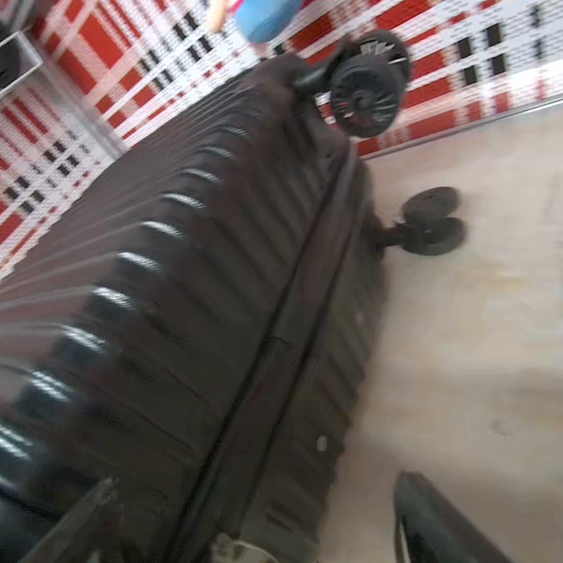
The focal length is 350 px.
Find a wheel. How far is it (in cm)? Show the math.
Position in the image: (366, 83)
Edges: (330, 96), (402, 96)
Span in pixels = 402 - 330 = 72 px
Physical span ≈ 5.0 cm
Depth = focal length · physical span / span in pixels = 350 · 5.0 / 72 = 24.3 cm
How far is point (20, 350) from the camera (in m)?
0.154
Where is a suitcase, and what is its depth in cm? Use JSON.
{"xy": [71, 463], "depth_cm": 12.3}
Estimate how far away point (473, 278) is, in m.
0.317
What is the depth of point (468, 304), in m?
0.305
